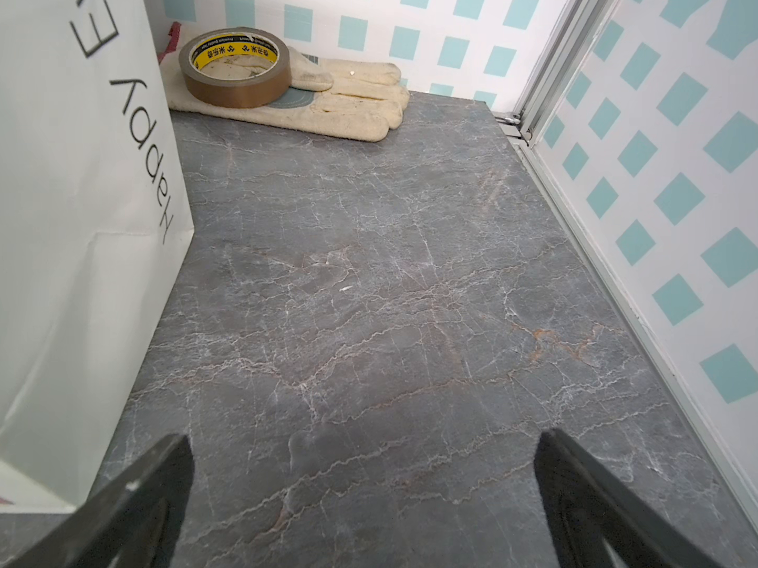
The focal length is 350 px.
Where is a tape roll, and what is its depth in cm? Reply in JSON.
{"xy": [258, 90], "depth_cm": 31.7}
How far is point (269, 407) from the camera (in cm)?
17.3
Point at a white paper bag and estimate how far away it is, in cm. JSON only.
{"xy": [30, 228], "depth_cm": 9.7}
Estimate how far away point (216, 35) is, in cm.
34.7
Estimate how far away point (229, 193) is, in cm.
26.2
